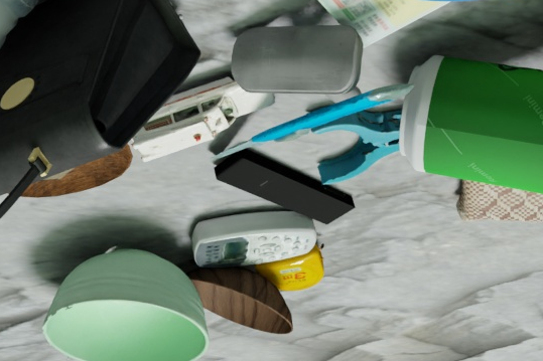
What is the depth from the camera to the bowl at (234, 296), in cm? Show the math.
Edges: (187, 274), (291, 314)
Physical size across the view ~ 10.7 cm
Size in the image = sqrt((291 - 187)**2 + (314 - 274)**2) = 111 px
Focal length ~ 920 px
Depth = focal length * physical size / size in the image = 920 * 10.7 / 111 = 88.7 cm
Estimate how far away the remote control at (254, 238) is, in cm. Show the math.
Edges: (191, 244), (316, 231)
Physical size across the view ~ 11.5 cm
Size in the image = sqrt((316 - 191)**2 + (244 - 231)**2) = 126 px
Depth = focal length * physical size / size in the image = 920 * 11.5 / 126 = 84.0 cm
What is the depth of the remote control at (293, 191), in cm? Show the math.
Edges: (222, 159), (348, 212)
Physical size across the view ~ 11.8 cm
Size in the image = sqrt((348 - 222)**2 + (212 - 159)**2) = 137 px
Depth = focal length * physical size / size in the image = 920 * 11.8 / 137 = 79.2 cm
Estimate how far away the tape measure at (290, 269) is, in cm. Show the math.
Edges: (255, 269), (320, 249)
Physical size across the view ~ 6.7 cm
Size in the image = sqrt((320 - 255)**2 + (269 - 249)**2) = 68 px
Depth = focal length * physical size / size in the image = 920 * 6.7 / 68 = 90.6 cm
